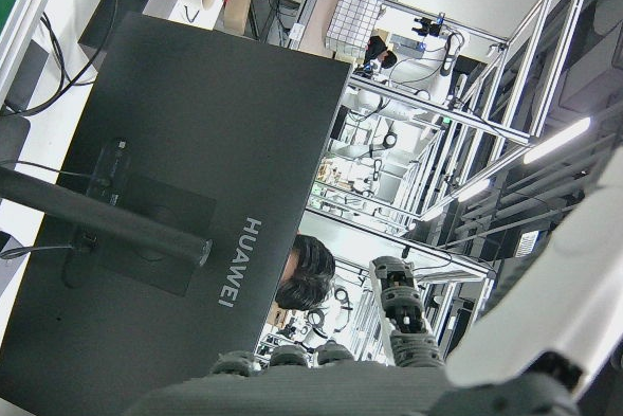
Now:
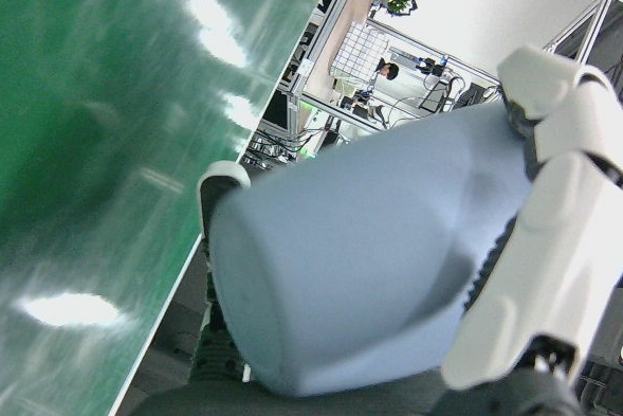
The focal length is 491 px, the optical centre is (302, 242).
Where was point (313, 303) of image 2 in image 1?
out of view
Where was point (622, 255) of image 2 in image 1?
out of view
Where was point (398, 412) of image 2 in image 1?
on the gripper
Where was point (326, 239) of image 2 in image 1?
out of view
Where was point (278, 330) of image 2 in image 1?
out of view
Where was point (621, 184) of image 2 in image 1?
out of view
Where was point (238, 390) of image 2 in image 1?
on the gripper
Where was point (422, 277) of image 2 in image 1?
out of view
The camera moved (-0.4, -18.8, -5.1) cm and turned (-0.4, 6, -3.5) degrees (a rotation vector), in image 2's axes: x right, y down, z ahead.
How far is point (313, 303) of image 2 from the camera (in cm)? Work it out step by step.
Match in image 1: out of view, so can't triangulate
Depth by eye: about 10.0 cm
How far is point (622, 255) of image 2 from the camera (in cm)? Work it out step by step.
Match in image 1: out of view, so can't triangulate
Depth by eye: about 8.3 cm
